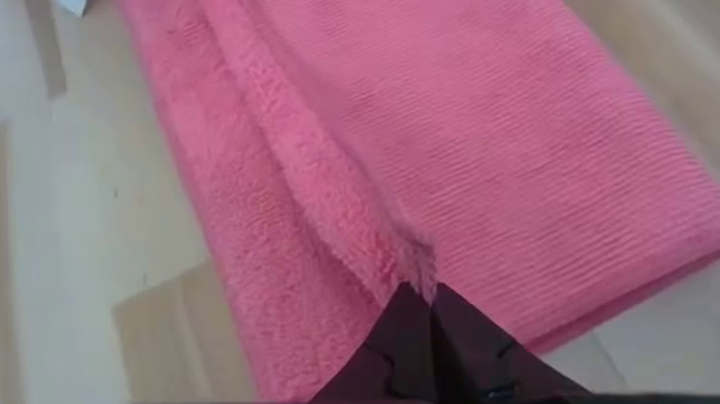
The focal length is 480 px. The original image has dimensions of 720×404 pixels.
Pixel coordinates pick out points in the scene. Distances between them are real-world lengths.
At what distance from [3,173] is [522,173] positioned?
0.640ft

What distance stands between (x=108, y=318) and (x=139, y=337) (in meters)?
0.014

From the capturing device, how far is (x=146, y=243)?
6.65 inches

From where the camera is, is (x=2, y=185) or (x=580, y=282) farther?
(x=2, y=185)

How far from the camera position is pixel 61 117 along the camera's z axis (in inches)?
7.82

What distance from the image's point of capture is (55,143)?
0.194 metres

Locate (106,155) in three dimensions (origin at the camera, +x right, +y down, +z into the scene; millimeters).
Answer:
(-97, -18, 187)

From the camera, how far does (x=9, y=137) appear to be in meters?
0.199

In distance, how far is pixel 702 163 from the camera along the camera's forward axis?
5.76 inches

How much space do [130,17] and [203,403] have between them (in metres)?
0.162

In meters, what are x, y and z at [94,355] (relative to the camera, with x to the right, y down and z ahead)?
(-0.086, 0.050, 0.156)

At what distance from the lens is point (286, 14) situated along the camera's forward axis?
0.625 ft

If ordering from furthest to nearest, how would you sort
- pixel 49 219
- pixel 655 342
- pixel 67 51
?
pixel 67 51 > pixel 49 219 > pixel 655 342

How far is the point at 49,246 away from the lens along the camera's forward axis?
0.575ft

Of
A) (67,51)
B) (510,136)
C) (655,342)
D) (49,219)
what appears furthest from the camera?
(67,51)

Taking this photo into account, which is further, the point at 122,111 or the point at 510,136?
the point at 122,111

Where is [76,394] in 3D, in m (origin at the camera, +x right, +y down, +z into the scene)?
(-0.090, 0.061, 0.152)

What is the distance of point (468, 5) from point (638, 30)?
0.060 m

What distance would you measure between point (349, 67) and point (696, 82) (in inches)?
4.60

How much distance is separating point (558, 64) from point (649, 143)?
0.039m

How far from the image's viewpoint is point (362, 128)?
16.3 centimetres

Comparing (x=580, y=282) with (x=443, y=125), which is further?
(x=443, y=125)

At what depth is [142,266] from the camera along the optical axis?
0.544ft
